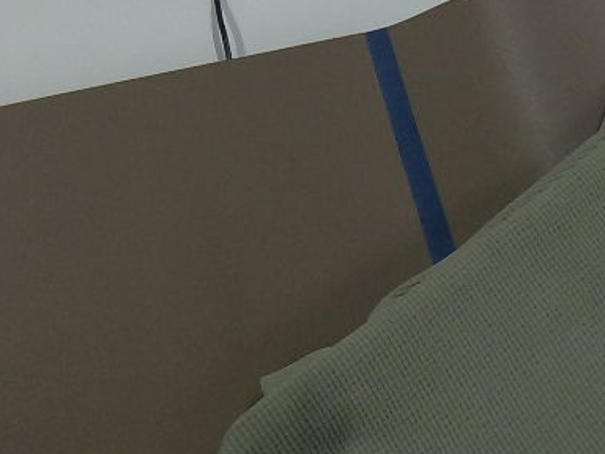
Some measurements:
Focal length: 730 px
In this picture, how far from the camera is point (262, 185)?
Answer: 303 millimetres
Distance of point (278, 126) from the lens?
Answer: 313 millimetres
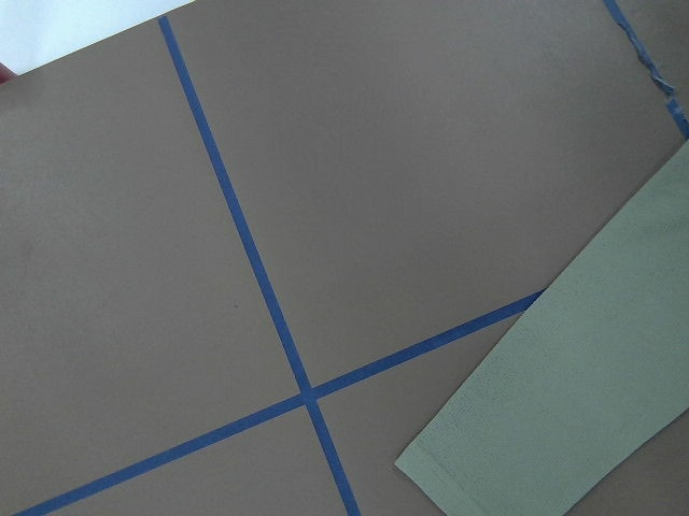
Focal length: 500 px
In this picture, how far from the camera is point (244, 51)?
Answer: 490 millimetres
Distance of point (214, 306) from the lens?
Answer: 450 millimetres
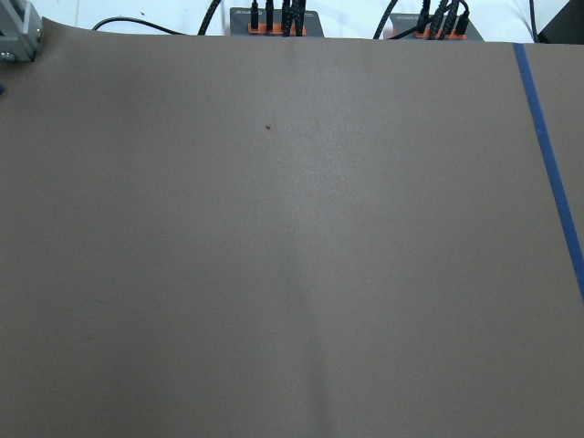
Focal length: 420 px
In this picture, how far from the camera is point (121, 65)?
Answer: 301 millimetres
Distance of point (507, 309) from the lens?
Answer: 281 millimetres
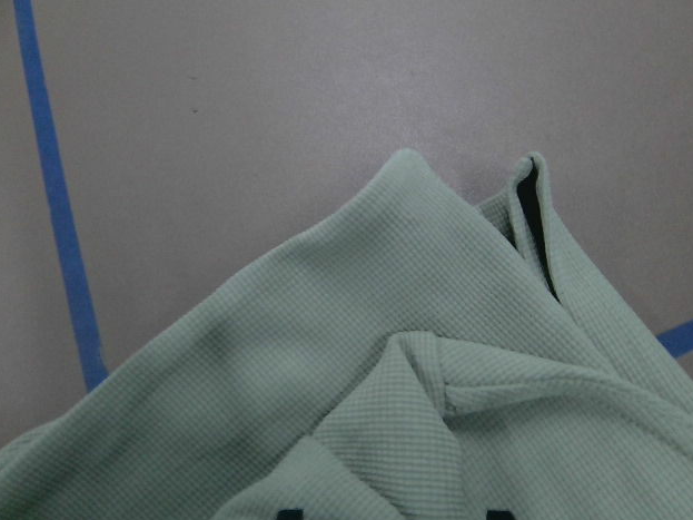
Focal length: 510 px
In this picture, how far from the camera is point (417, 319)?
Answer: 192 millimetres
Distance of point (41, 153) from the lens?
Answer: 256 millimetres
